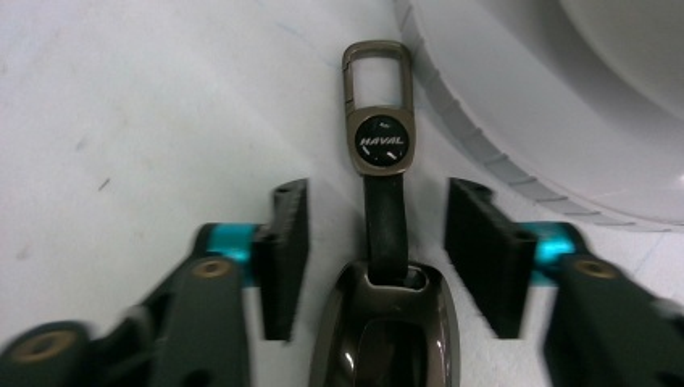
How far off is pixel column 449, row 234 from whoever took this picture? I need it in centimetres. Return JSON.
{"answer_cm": 9.2}
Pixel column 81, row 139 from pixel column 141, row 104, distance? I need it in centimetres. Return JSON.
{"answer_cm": 2.2}
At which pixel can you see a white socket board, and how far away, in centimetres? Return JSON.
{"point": null, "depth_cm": null}
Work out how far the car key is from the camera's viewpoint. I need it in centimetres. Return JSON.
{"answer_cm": 9.3}
